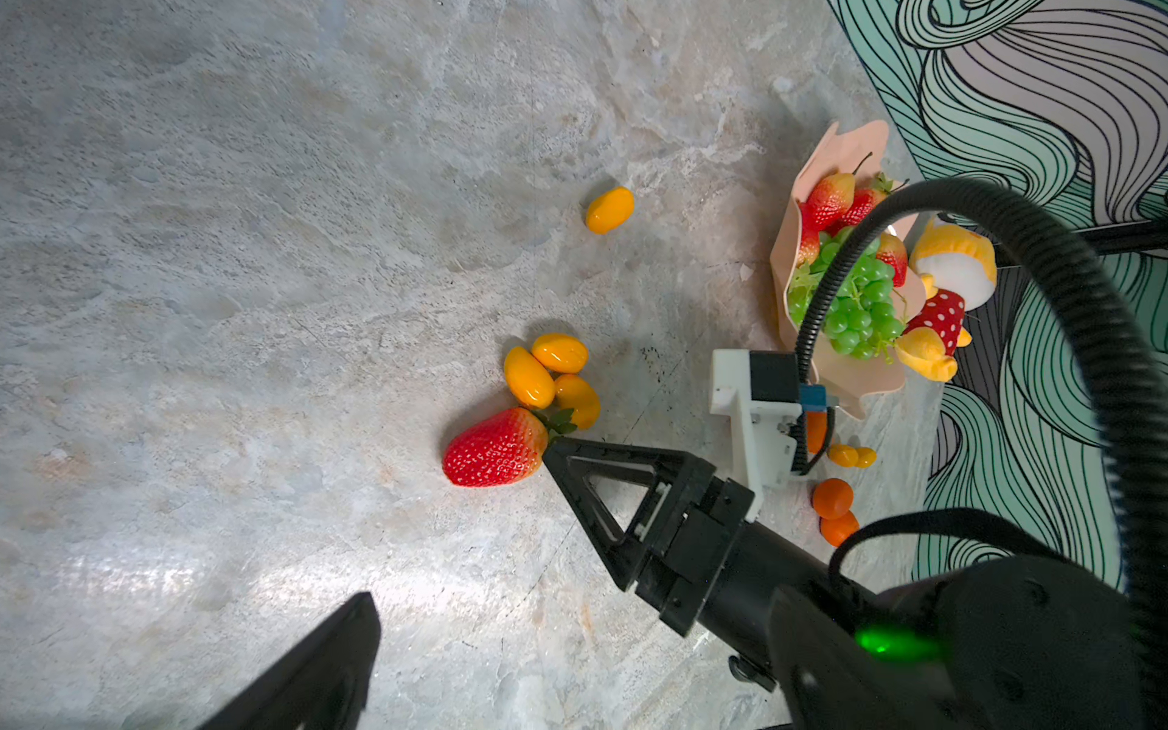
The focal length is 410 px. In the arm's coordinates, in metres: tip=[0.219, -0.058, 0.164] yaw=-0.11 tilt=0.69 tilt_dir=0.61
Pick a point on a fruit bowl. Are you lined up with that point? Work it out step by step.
Fruit bowl: at (849, 376)
Where the gripper would land if it went straight down: (418, 465)
Offset right in the picture ≈ 0.413 m
Offset up in the picture ≈ 0.040 m
Picture right, in the arm's axes = (cos(yaw), sin(yaw)) = (cos(-0.11), sin(-0.11)) = (0.994, -0.110)
Picture up, in the arm's axes = (-sin(yaw), cos(yaw)) = (0.110, 0.994)
Move = offset right · picture right + offset up · picture up = 0.413 · (0.994, -0.110) + 0.040 · (0.110, 0.994) = (0.415, -0.006) m
New position = tip + move = (0.219, -0.058) + (0.415, -0.006) = (0.634, -0.064) m
Length of the move = √(0.415² + (-0.006)²) = 0.415 m
Lined up (within 0.02 m)? 0.415 ≥ 0.02, so no
